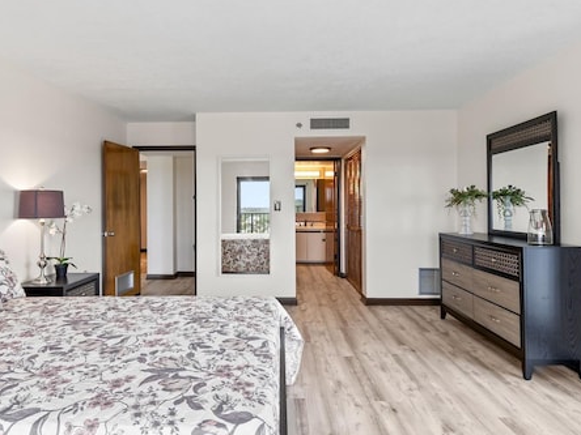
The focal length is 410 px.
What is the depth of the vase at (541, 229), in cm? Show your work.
Opposite edges: (539, 208), (539, 245)
Real size ≈ 29.7 cm
Apparent size = 245 − 208 = 37 px
Distance = focal length × real size / apparent size = 410 × 29.7 / 37 = 329.1 cm
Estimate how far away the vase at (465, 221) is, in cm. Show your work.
Opposite edges: (465, 205), (465, 234)
Real size ≈ 31.9 cm
Apparent size = 234 − 205 = 29 px
Distance = focal length × real size / apparent size = 410 × 31.9 / 29 = 451.0 cm
